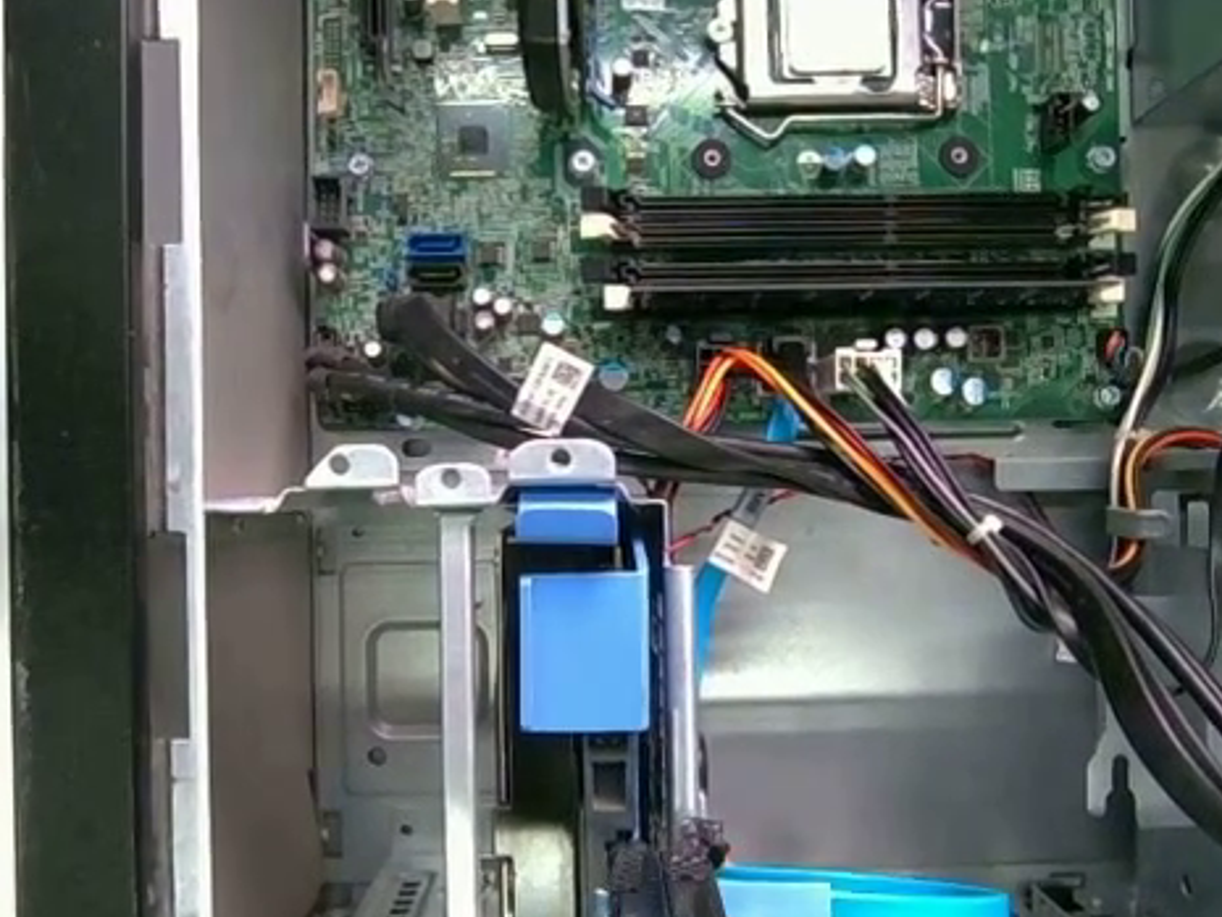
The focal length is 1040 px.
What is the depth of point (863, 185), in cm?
31.2
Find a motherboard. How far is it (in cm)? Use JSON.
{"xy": [660, 103], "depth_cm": 31.2}
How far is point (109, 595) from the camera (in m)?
0.152
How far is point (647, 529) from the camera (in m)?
0.178
